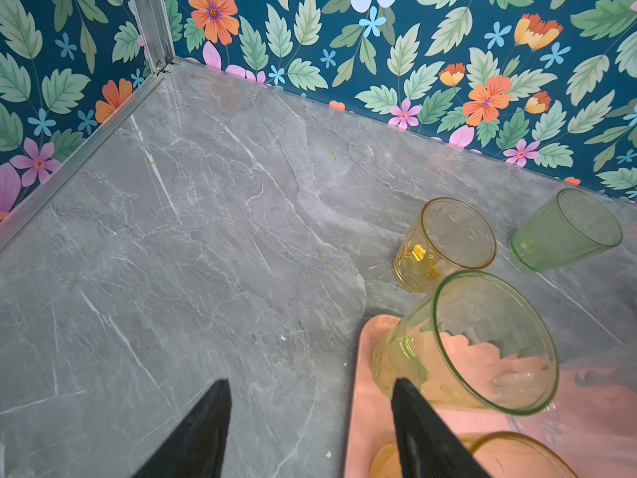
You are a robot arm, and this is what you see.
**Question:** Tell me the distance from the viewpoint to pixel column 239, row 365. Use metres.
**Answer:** 0.261 m from the camera.

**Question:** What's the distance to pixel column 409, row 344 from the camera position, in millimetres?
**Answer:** The depth is 193 mm.

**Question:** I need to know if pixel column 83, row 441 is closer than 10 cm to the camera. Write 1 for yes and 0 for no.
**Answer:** 0

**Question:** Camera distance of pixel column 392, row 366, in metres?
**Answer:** It's about 0.233 m away.

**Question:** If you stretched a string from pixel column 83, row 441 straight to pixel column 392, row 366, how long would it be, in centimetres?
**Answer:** Around 26.0 cm, point to point.

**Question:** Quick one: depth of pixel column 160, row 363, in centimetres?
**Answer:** Roughly 24.9 cm from the viewpoint.

